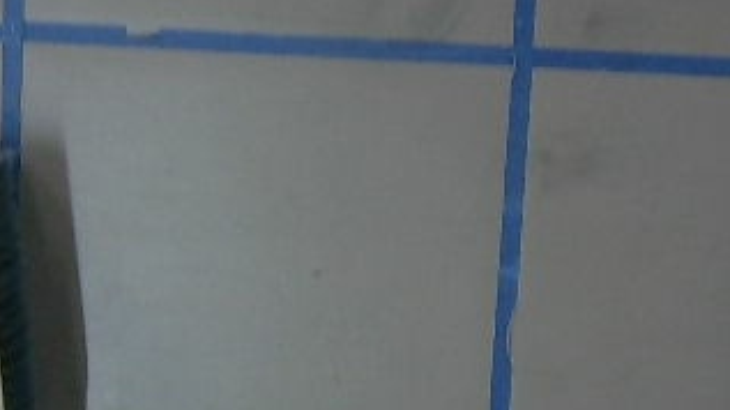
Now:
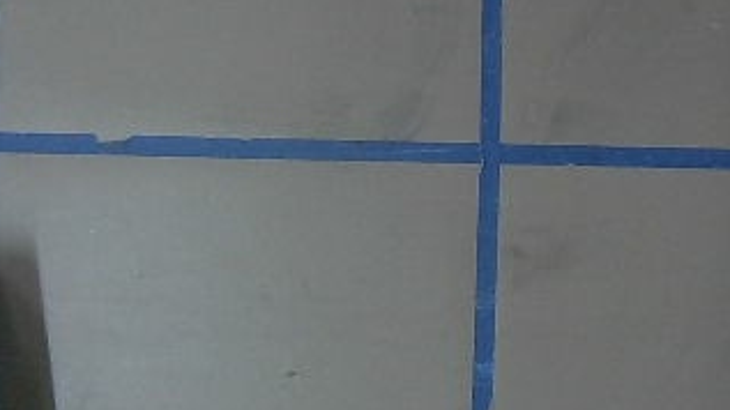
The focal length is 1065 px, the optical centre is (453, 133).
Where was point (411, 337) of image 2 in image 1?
[438, 238]
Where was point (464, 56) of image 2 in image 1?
out of view
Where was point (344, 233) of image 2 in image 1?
[374, 133]
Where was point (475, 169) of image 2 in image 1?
[507, 72]
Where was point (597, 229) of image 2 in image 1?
[628, 135]
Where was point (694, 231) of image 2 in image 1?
[725, 140]
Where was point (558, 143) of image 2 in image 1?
[592, 49]
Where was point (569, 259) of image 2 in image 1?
[599, 165]
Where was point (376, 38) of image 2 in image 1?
out of view
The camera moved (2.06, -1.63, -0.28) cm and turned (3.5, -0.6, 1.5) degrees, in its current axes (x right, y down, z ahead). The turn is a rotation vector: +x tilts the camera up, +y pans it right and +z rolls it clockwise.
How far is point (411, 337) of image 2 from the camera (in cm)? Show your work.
Match in image 1: (438, 238)
Lens distortion: small
With the camera's turn undone = (438, 238) rotated by (-3.5, 0.6, -1.5) degrees = (453, 304)
Parallax in x = 453 − 411 = 42 px
Pixels from centre = 453 − 453 = 0 px
Depth = (focal length × move right − pixels from centre × move ahead) / parallax = (1065 × 2.06 − 0 × (-0.28)) / 42 = (2193.9 − 0) / 42 = 2193.9 / 42 = 52.2 cm
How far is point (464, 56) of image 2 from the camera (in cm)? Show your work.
Match in image 1: out of view, so can't triangulate
Estimated depth ≈ 51.1 cm
